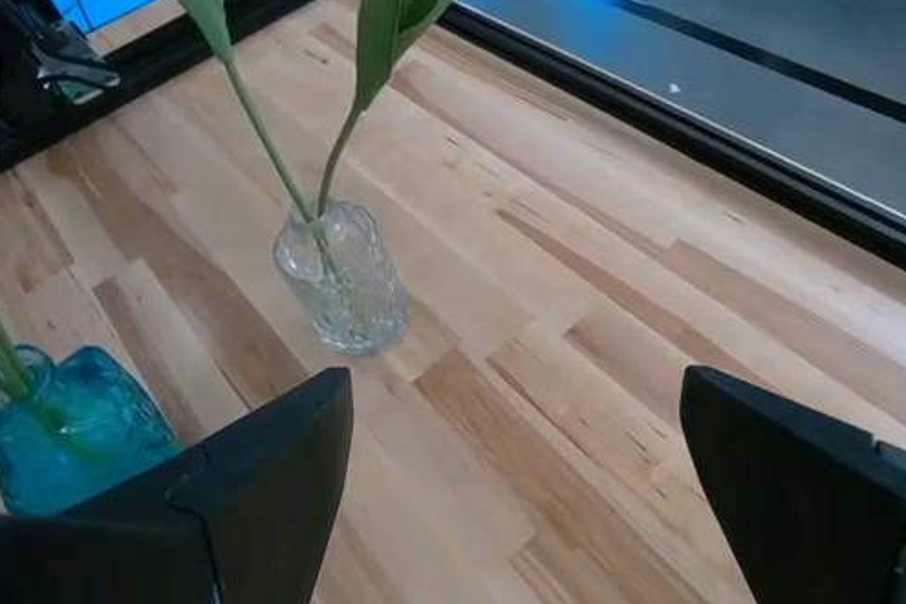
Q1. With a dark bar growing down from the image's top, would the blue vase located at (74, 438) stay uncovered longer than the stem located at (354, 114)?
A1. yes

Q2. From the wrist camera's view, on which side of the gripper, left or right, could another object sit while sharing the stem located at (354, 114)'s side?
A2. left

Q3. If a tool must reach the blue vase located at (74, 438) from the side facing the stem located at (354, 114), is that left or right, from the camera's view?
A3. right

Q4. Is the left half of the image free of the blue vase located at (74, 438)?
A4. no

